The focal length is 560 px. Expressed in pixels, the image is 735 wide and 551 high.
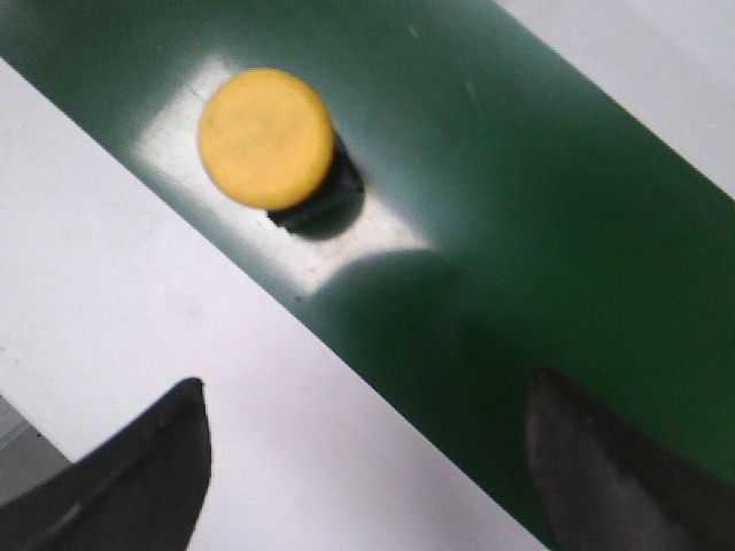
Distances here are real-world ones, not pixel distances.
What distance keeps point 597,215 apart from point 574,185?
0.047ft

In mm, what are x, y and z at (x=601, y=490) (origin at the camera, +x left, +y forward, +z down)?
(-35, 85, 34)

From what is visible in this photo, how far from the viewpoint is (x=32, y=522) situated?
0.222 ft

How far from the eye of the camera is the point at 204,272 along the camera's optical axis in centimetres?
30.2

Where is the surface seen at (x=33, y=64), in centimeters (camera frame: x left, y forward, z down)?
(13.7, 23.6, -8.2)

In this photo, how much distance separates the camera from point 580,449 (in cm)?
9.2

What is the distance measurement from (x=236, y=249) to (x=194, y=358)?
9.9cm

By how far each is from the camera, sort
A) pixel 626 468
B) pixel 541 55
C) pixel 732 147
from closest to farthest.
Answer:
pixel 626 468
pixel 541 55
pixel 732 147

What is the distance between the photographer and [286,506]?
296mm

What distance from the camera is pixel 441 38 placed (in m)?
0.23

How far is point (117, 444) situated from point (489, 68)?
19.2 centimetres

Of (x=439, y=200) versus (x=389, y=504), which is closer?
(x=439, y=200)

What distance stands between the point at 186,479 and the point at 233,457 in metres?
0.21

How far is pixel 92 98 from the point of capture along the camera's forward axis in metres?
0.23

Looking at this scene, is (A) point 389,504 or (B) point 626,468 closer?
(B) point 626,468

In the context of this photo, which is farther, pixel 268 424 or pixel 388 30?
pixel 268 424

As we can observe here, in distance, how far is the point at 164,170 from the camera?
0.761ft

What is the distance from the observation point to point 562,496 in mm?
100

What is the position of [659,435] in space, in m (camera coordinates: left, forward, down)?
(-0.113, 0.218, 0.066)

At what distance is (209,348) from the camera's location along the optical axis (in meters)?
0.30

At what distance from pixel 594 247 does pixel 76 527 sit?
0.20 metres

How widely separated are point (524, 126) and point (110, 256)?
220mm

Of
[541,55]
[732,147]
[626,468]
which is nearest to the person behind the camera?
[626,468]
